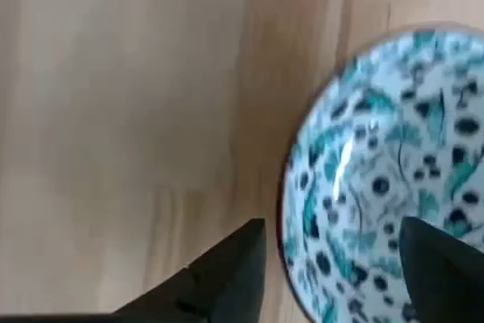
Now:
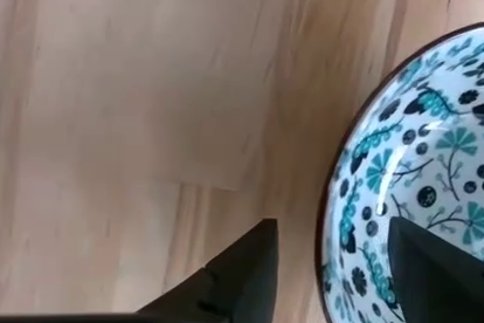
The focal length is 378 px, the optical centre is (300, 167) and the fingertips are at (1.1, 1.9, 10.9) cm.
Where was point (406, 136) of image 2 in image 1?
[358, 132]
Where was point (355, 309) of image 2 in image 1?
[319, 286]
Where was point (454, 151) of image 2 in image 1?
[401, 144]
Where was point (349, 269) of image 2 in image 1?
[314, 253]
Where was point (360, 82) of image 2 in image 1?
[314, 88]
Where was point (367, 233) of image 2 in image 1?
[329, 221]
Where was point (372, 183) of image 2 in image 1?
[330, 175]
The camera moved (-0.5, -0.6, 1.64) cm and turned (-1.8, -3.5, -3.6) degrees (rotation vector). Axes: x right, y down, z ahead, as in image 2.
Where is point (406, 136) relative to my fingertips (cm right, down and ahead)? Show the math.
In image 1: (358, 132)
Lens distortion: small
With the camera's turn undone = (358, 132) rotated by (1.8, 3.5, 3.6) degrees = (385, 124)
Shift in x = 385 - 406 = -21 px
Pixels from centre = 385 - 300 = 85 px
Depth = (focal length * move right - pixels from centre * move ahead) / shift = (378 * (-0.5) - 85 * 1.64) / (-21) = (-189 - 139.4) / (-21) = -328.4 / (-21) = 15.6 cm
Right of the camera = (x - centre x) * depth / focal length = (406 - 300) * 15.6 / 378 = 4.4 cm
Down from the camera = (y - centre y) * depth / focal length = (136 - 167) * 15.6 / 378 = -1.3 cm
Offset = (right, down, depth) - fingertips = (4.4, -1.3, 15.6) - (1.1, 1.9, 10.9) = (3.3, -3.2, 4.7) cm
Between the fingers? no
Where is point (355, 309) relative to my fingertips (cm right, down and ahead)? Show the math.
In image 1: (319, 286)
Lens distortion: small
With the camera's turn undone = (319, 286) rotated by (1.8, 3.5, 3.6) degrees = (335, 275)
Shift in y = 275 - 309 = -34 px
Pixels from centre = 275 - 167 = 108 px
Depth = (focal length * move down - pixels from centre * move ahead) / shift = (378 * (-0.6) - 108 * 1.64) / (-34) = (-226.8 - 177.12) / (-34) = -403.92 / (-34) = 11.9 cm
Right of the camera = (x - centre x) * depth / focal length = (355 - 300) * 11.9 / 378 = 1.7 cm
Down from the camera = (y - centre y) * depth / focal length = (309 - 167) * 11.9 / 378 = 4.5 cm
Offset = (right, down, depth) - fingertips = (1.7, 4.5, 11.9) - (1.1, 1.9, 10.9) = (0.6, 2.6, 1.0) cm
Between the fingers? no
